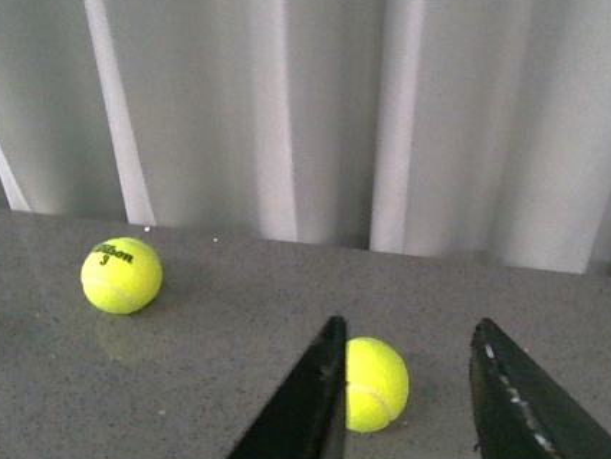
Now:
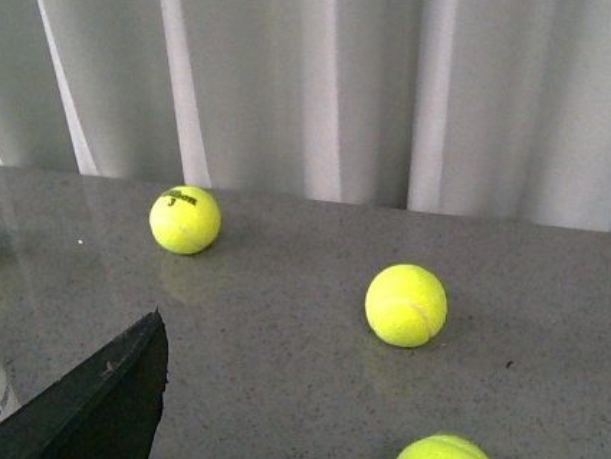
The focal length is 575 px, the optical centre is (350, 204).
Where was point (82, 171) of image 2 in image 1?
[12, 206]
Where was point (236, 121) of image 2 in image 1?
[181, 155]
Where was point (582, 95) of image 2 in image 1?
[557, 134]
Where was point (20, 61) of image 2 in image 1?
out of view
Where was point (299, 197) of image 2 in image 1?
[253, 237]
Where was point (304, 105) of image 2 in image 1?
[254, 140]
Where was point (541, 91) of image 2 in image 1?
[513, 128]
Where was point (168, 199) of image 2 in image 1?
[101, 256]
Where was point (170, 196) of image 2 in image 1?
[103, 252]
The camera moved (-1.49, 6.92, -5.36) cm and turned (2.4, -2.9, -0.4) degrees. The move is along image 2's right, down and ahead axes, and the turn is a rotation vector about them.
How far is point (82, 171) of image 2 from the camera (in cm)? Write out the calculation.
Match in image 1: (12, 206)
Lens distortion: small
Corrected for the turn = (12, 206) rotated by (-2.4, 2.9, 0.4) degrees = (50, 228)
Disparity in y = 228 - 171 = 57 px
Pixels from centre = 228 - 204 = 24 px
Depth = (focal length * move down - pixels from centre * move ahead) / disparity = (575 * 6.92 - 24 * (-5.36)) / 57 = (3979 - (-128.64)) / 57 = 4107.64 / 57 = 72.1 cm
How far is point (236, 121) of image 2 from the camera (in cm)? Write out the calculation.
Match in image 1: (181, 155)
Lens distortion: small
Corrected for the turn = (181, 155) rotated by (-2.4, 2.9, 0.4) degrees = (213, 179)
Disparity in y = 179 - 121 = 58 px
Pixels from centre = 179 - 204 = -25 px
Depth = (focal length * move down - pixels from centre * move ahead) / disparity = (575 * 6.92 - (-25) * (-5.36)) / 58 = (3979 - 134) / 58 = 3845 / 58 = 66.3 cm
